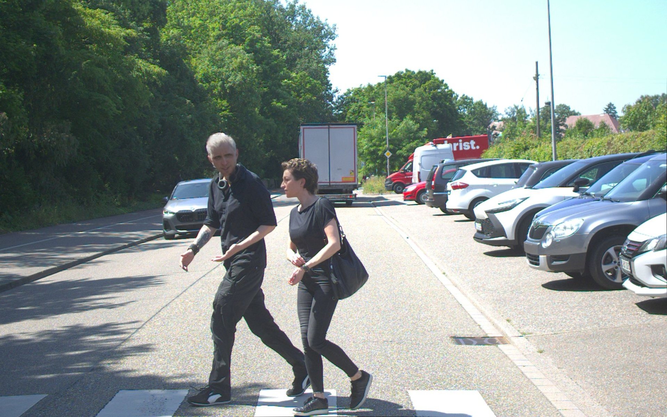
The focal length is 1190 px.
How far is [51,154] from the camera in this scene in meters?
42.4

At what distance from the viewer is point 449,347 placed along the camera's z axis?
35.2ft

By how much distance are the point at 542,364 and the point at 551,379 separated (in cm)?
73

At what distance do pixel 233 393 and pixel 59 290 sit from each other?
10.3 m

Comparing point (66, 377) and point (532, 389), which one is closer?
point (532, 389)

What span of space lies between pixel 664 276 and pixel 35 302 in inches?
331

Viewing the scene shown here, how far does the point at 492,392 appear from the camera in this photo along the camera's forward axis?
8589 mm

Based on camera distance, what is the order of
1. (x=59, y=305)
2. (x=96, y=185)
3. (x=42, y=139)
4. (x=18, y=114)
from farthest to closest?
(x=96, y=185), (x=42, y=139), (x=18, y=114), (x=59, y=305)

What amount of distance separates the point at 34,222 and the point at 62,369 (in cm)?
2800

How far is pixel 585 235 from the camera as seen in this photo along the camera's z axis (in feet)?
46.1

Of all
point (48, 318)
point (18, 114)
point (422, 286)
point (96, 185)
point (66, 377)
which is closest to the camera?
point (66, 377)

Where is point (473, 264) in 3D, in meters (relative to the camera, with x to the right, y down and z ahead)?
(2.29, 0.97, 19.20)

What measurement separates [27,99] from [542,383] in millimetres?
29701

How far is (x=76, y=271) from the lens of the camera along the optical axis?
2148 centimetres

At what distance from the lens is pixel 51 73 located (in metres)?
39.0

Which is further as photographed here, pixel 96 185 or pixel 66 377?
pixel 96 185

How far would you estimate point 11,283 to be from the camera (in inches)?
721

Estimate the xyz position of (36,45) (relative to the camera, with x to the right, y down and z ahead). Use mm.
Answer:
(-9016, -4818, 36365)

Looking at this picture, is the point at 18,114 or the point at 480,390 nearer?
the point at 480,390

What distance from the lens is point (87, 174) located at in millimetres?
48450

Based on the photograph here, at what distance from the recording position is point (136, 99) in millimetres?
52401

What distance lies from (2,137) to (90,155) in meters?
15.2

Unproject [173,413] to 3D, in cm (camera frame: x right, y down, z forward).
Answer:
(-101, 134, 767)
